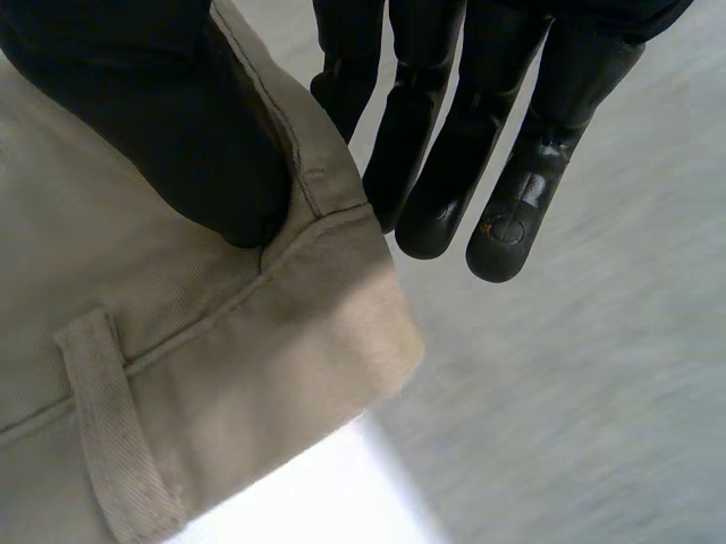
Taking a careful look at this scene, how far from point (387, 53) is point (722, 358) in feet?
1.720

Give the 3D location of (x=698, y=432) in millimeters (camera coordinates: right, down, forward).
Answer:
(382, 185, 499)

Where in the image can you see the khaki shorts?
(171, 374)

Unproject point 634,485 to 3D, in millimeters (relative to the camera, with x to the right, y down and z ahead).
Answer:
(326, 257, 523)

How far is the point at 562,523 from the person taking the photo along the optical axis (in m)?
0.550

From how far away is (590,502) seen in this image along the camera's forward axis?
0.538 meters

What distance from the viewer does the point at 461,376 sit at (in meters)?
0.571

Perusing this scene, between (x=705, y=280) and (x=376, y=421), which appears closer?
(x=705, y=280)

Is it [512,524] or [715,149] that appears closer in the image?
[715,149]

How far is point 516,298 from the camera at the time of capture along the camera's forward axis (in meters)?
0.543

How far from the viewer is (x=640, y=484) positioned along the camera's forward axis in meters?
0.521

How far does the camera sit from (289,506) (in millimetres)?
415

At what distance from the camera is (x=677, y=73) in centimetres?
47.6

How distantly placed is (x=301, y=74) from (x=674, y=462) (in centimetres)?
66.0

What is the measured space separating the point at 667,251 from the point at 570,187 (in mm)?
126

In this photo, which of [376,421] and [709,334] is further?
[376,421]

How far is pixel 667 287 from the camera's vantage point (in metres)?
0.496

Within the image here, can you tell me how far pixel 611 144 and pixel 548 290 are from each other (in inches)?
7.06
